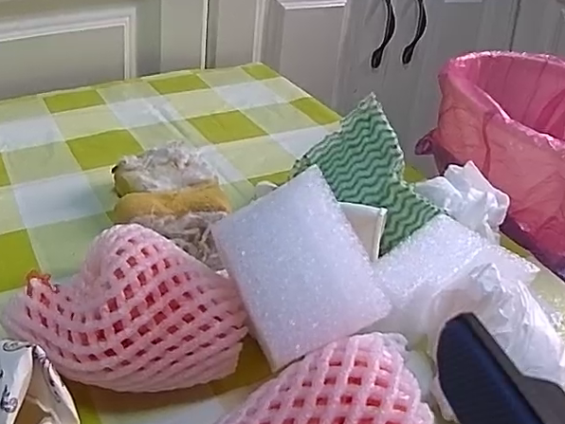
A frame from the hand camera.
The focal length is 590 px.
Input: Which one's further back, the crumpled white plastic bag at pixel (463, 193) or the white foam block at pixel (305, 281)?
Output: The crumpled white plastic bag
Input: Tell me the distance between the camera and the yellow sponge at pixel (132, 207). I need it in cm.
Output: Approximately 33.0 cm
